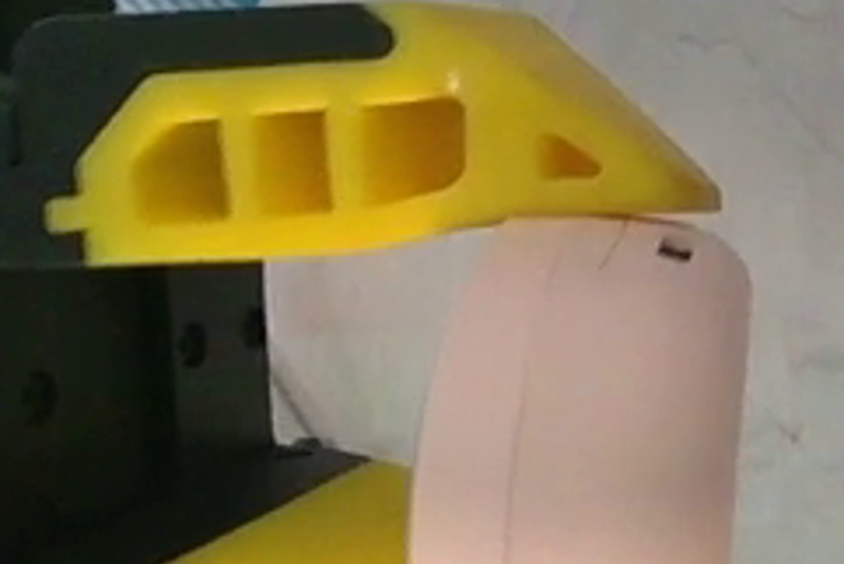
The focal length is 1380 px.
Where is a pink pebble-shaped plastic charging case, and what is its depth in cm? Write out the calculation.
Pixel: (583, 464)
Endpoints: (417, 454), (738, 480)
Apparent span = sqrt((738 - 417)^2 + (480 - 454)^2) = 322 px
Physical span ≈ 2.9 cm
Distance from the camera = focal length * physical span / apparent span = 1380 * 2.9 / 322 = 12.4 cm
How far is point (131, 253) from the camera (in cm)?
14.2
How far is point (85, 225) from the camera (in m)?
0.143
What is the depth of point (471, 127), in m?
0.135
